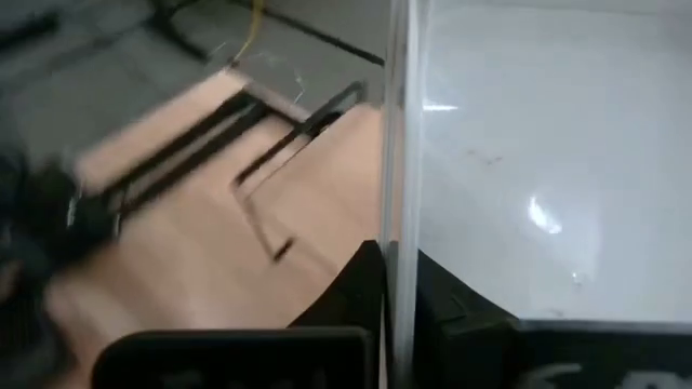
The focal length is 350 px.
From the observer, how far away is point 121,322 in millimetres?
431

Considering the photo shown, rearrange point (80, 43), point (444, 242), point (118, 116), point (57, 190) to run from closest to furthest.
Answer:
point (444, 242) → point (57, 190) → point (118, 116) → point (80, 43)

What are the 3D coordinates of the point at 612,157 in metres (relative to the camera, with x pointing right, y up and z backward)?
(0.117, 0.018, -0.160)

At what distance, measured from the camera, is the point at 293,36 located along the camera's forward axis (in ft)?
7.05

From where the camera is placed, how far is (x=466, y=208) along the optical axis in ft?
0.51

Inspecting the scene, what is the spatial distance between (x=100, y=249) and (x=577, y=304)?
0.57 metres

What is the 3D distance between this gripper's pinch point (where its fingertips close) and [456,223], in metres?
0.06

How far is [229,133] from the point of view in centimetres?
61.1

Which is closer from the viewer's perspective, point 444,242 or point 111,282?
point 444,242

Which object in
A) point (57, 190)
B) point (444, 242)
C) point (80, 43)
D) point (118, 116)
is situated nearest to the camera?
point (444, 242)

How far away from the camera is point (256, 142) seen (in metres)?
0.61

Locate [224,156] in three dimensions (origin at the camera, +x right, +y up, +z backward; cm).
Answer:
(-22.4, 6.9, -59.2)

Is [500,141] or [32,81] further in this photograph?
[32,81]

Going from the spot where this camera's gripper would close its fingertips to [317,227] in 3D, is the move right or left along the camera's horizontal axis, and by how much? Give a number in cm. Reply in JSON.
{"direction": "left", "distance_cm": 5.0}

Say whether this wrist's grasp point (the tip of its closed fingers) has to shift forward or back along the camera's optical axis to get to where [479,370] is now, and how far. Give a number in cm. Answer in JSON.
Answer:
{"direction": "back", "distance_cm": 6.3}

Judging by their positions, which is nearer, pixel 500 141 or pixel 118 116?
pixel 500 141

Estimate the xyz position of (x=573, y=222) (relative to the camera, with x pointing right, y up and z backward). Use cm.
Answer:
(9.7, -1.1, -15.7)

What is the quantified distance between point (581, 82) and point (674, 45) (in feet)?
0.17

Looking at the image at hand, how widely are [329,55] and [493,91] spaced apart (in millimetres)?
2061

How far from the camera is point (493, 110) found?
6.32 inches

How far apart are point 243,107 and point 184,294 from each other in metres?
0.35

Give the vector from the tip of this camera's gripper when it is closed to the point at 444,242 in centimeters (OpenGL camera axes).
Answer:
(2.7, -0.1, -4.3)

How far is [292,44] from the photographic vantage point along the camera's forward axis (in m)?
2.10

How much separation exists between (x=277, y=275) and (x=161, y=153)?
0.30 m

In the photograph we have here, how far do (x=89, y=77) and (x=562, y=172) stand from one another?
229.4 cm

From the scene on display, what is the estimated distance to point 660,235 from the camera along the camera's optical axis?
0.16 meters

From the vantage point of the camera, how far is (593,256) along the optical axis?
0.16m
